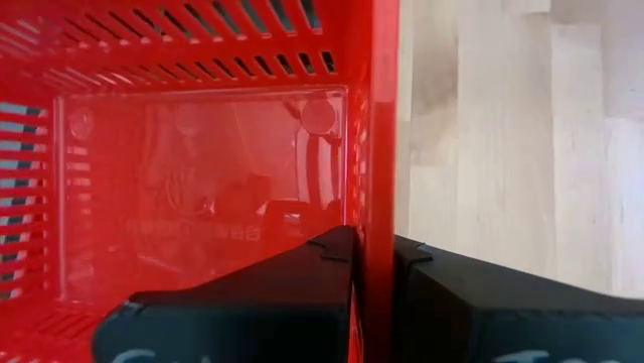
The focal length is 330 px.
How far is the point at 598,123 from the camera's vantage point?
0.31m

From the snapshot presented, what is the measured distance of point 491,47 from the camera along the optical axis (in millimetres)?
337

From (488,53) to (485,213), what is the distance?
166 millimetres

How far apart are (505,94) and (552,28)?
0.08 meters

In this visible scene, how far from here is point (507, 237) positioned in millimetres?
316

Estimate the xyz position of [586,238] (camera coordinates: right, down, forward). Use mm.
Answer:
(246, 51, 304)

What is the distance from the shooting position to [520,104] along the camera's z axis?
0.33 metres

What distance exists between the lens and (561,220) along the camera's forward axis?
0.31 metres

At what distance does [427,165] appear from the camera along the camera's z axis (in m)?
0.33

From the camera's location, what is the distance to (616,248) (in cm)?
29.8

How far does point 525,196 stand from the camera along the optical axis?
317 millimetres

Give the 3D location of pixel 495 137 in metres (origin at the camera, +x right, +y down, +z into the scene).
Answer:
(0.172, -0.047, 0.327)

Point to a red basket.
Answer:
[201, 160]

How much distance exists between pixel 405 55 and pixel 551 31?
147 millimetres

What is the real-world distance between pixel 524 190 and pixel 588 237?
0.07 m
